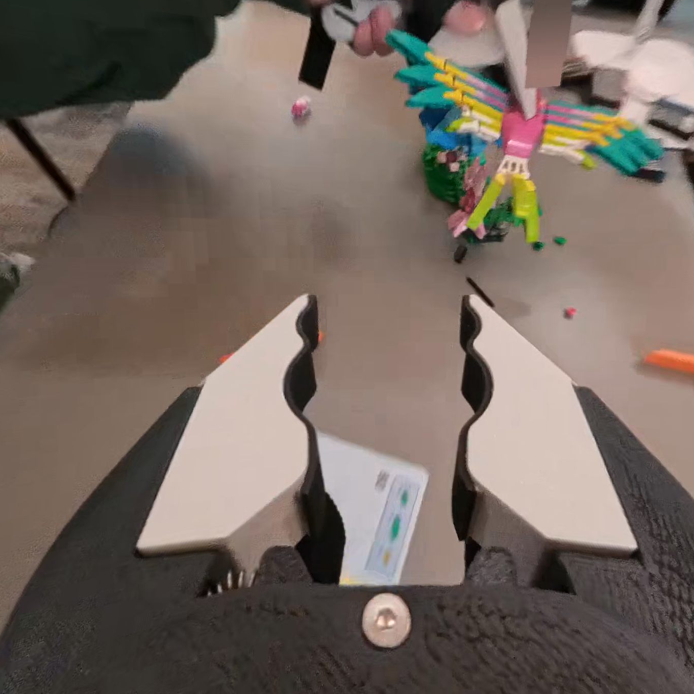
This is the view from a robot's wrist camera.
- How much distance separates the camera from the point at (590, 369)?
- about 30.0 cm
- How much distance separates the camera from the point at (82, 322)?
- about 32.4 cm
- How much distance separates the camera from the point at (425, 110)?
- about 30.0 cm
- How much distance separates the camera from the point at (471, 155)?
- about 31.5 cm
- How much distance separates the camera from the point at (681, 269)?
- about 34.0 cm
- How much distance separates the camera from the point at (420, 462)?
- about 27.3 cm
